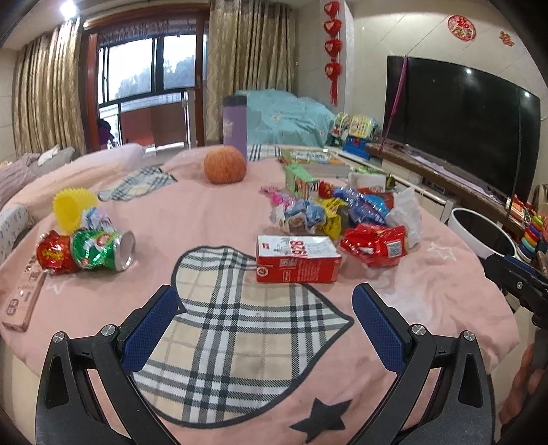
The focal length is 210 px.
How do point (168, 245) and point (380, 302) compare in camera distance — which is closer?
point (380, 302)

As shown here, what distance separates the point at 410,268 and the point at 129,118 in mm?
4072

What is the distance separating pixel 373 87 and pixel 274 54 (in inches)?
53.49

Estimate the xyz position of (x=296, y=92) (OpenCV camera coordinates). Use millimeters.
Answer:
(433, -1730, 2364)

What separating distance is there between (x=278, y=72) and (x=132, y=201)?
2663 mm

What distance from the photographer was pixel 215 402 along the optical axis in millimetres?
110

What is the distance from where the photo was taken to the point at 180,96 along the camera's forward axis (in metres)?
3.067

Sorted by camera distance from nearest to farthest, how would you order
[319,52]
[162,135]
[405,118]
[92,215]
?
[92,215]
[405,118]
[319,52]
[162,135]

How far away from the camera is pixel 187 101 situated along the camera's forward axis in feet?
10.151

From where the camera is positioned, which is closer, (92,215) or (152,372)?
(152,372)

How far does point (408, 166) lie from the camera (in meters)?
1.081

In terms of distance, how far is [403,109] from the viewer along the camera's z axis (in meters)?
1.111

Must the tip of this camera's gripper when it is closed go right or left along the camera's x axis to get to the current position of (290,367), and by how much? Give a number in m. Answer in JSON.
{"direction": "right", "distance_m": 0.021}

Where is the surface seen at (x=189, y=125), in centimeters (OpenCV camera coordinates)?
(-127.4, -171.6, 319.4)

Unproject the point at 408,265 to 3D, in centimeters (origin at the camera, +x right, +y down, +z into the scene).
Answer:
(19.2, 5.4, 23.1)

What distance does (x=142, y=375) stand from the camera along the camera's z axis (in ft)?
0.378

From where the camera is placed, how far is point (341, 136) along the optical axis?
165.4cm

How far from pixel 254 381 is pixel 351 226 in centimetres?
23.9

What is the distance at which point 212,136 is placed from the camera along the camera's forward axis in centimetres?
231.2

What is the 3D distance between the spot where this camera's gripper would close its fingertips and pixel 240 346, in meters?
0.072

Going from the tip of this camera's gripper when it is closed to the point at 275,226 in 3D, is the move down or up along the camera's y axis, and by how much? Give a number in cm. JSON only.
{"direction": "up", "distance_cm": 3.2}

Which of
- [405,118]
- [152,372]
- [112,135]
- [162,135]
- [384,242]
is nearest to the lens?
[152,372]

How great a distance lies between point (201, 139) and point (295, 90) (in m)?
1.378

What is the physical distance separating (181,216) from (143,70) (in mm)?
4000

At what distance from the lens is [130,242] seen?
0.227 m

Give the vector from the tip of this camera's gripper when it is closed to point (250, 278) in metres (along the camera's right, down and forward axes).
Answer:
(-0.014, 0.021, 0.086)
